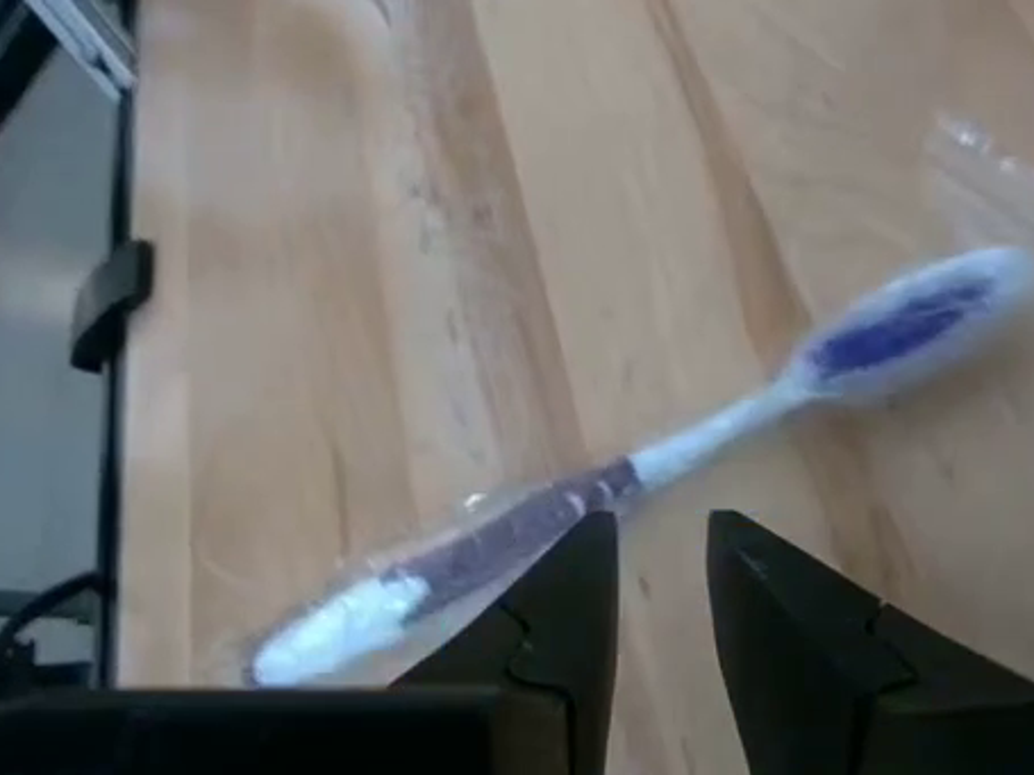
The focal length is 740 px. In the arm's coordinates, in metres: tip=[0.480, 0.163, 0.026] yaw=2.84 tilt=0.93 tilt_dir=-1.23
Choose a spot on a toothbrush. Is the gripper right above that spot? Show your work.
Toothbrush: at (653, 462)
Going straight down, the gripper lands at: (715, 551)
Gap right in the image ≈ -0.010 m
Gap up in the image ≈ 0.016 m
Image right, in the arm's axes = (cos(yaw), sin(yaw)) = (cos(2.84), sin(2.84)) = (-0.955, 0.297)
Image up, in the arm's axes = (-sin(yaw), cos(yaw)) = (-0.297, -0.955)
Move = gap right × image right + gap up × image up = -0.010 × (-0.955, 0.297) + 0.016 × (-0.297, -0.955) = (0.005, -0.018) m
New position = tip + move = (0.480, 0.163) + (0.005, -0.018) = (0.485, 0.145) m
Length of the move = √(0.005² + (-0.018)²) = 0.019 m
Lined up (within 0.02 m)? 0.019 < 0.02, so yes
